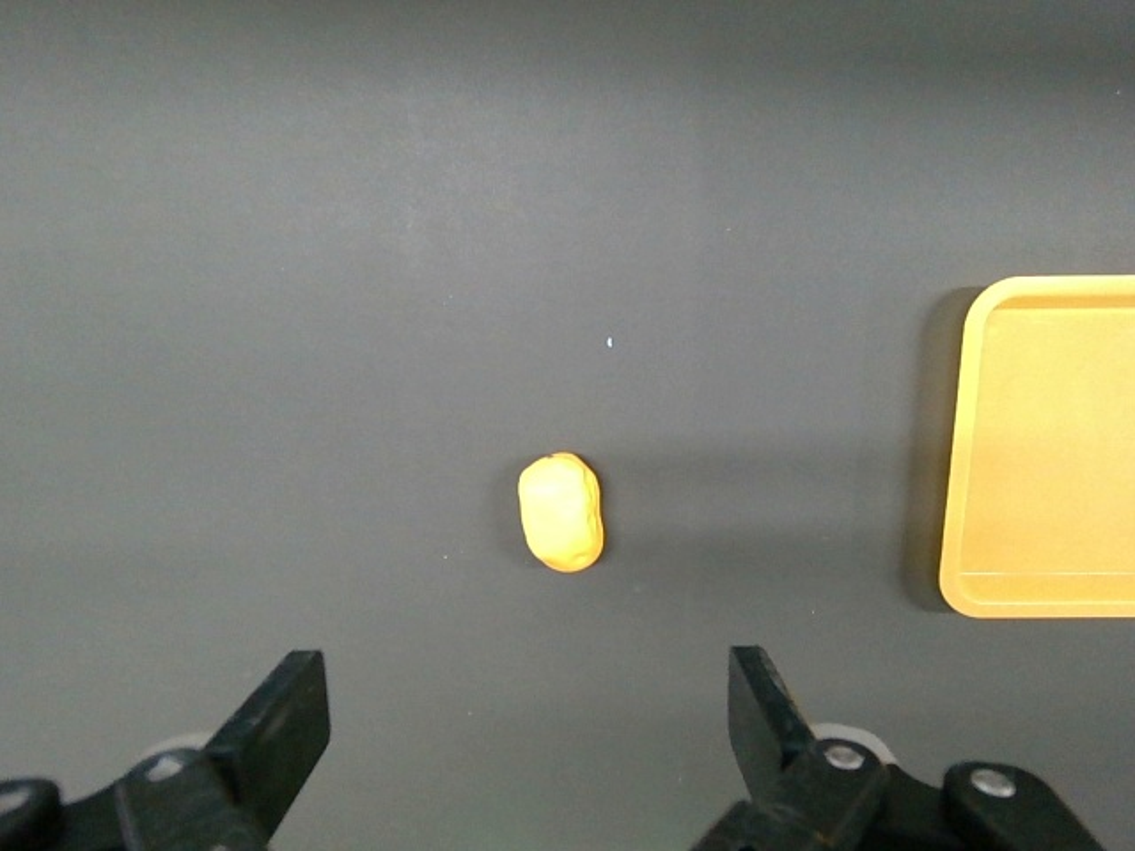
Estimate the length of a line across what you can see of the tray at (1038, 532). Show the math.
Actual size ≈ 26.2 cm
Edge pixels: (1037, 277), (1037, 616)
Size in pixels = 616 - 277 = 339 px
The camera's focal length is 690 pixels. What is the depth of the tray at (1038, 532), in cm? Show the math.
Distance = focal length × actual size / size in pixels = 690 × 26.2 / 339 = 53.3 cm
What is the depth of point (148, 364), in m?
0.536
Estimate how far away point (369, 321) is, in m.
0.527
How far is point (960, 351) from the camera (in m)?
0.519
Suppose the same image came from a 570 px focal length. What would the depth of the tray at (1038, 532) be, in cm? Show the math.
Distance = focal length × actual size / size in pixels = 570 × 26.2 / 339 = 44.1 cm
